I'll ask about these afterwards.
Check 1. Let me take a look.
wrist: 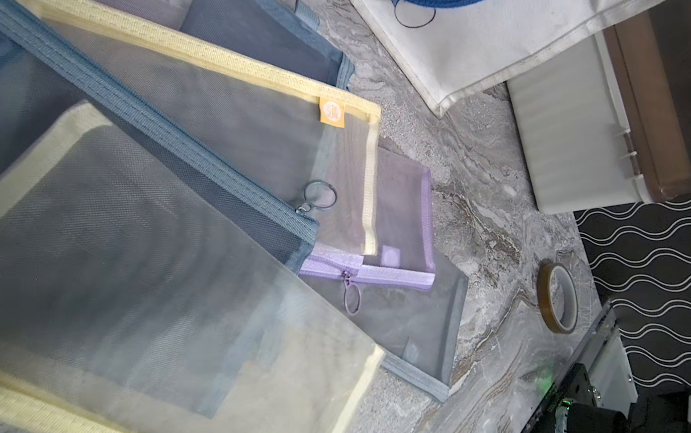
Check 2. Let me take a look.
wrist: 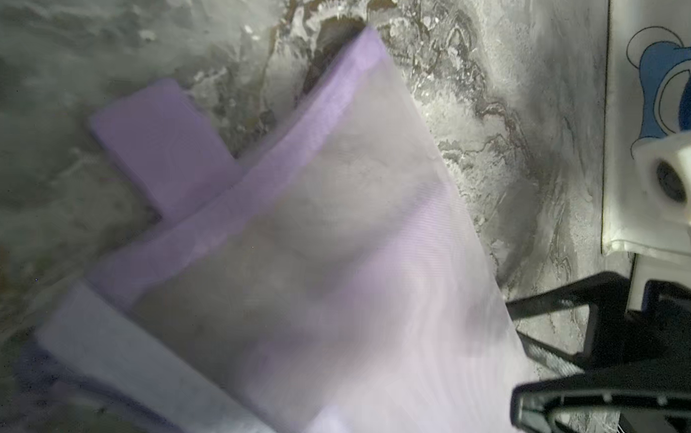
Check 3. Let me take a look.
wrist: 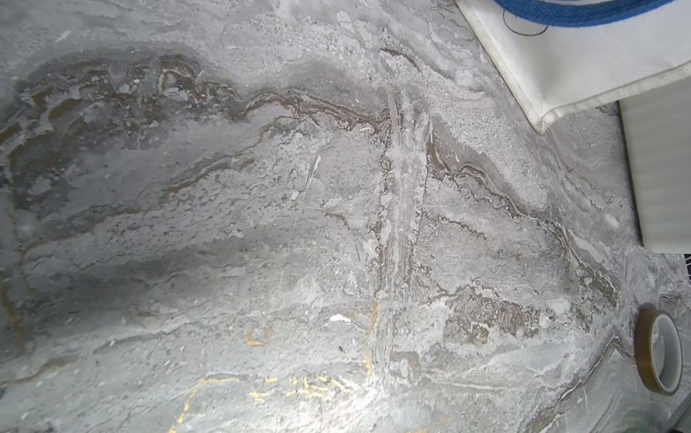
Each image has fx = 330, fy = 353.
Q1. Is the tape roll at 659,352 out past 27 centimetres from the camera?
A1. yes

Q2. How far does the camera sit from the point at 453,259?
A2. ~26.1 centimetres

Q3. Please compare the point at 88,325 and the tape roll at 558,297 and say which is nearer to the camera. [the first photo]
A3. the point at 88,325

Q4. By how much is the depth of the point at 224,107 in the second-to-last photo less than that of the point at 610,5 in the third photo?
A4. 12.7 centimetres

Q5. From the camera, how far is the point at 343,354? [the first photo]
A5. ~23.8 centimetres

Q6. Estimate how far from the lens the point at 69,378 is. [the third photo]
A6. ~15.8 centimetres

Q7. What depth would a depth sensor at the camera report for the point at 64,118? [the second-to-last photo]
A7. ~6.5 centimetres

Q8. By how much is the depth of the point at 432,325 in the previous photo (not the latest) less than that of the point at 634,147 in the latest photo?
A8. 22.1 centimetres

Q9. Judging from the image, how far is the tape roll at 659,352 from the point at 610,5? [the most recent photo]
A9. ~42.4 centimetres

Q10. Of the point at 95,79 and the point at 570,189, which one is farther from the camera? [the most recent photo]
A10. the point at 570,189

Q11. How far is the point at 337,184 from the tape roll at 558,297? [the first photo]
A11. ~37.1 centimetres

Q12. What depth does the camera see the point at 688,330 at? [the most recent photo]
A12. ~47.4 centimetres

